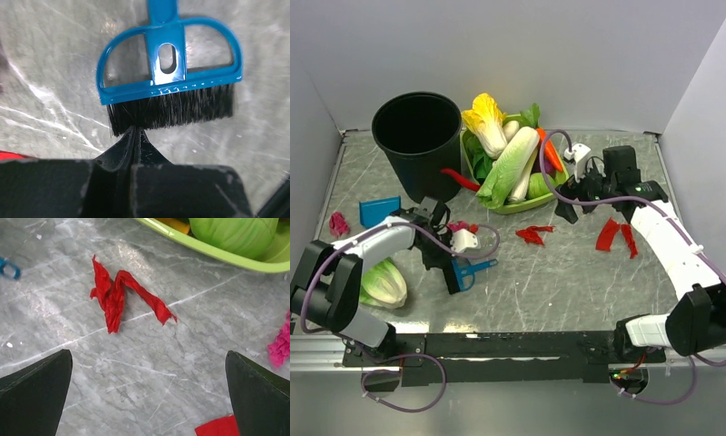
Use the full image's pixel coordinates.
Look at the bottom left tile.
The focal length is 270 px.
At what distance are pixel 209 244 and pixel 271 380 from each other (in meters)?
0.197

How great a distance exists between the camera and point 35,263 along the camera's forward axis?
1.147 feet

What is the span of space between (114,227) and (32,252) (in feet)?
0.360

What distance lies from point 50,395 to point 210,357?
0.244 meters

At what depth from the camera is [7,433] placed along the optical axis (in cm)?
8.9

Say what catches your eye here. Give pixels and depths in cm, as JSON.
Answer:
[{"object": "paper scraps", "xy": [121, 295], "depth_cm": 31.7}, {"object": "green tray", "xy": [207, 250], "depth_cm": 25.4}]

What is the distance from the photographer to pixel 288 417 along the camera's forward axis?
0.248 feet

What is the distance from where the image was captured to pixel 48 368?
4.73 inches

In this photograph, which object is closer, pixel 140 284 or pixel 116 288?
pixel 116 288

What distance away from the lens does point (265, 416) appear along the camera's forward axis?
92 millimetres

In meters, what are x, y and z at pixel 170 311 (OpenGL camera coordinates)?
(0.031, 0.020, -0.337)

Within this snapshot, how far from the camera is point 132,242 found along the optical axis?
0.340 meters

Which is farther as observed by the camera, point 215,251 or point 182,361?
point 182,361

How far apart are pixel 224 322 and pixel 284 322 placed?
75mm

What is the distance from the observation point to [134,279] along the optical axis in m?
0.340

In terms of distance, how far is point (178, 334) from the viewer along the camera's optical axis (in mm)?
336

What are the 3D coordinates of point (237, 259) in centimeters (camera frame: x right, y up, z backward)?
(8.8, 6.4, -25.2)

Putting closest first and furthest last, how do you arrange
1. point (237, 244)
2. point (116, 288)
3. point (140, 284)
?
point (237, 244)
point (116, 288)
point (140, 284)
